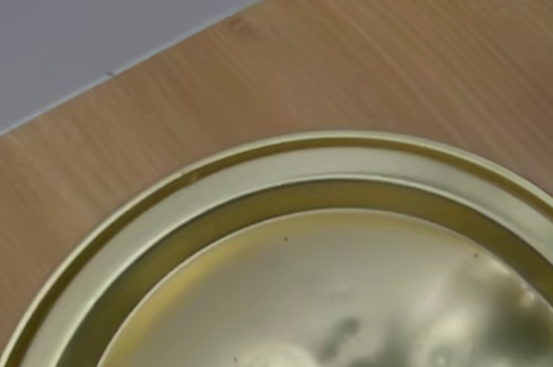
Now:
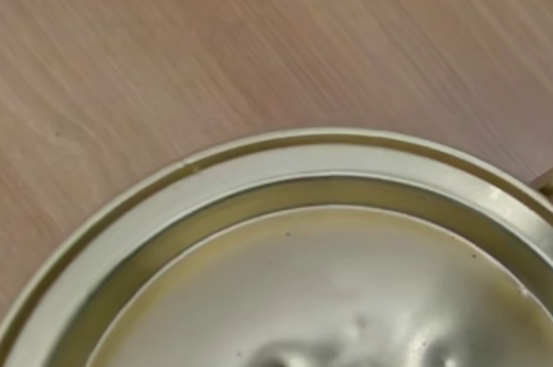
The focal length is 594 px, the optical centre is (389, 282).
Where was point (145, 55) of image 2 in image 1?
[179, 166]
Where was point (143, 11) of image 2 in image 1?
[179, 133]
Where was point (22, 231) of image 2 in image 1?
hidden
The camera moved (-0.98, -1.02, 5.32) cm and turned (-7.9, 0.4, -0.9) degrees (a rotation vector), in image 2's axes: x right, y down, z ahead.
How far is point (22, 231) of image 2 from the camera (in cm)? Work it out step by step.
In image 1: hidden, so can't triangulate
Depth ≈ 21.6 cm
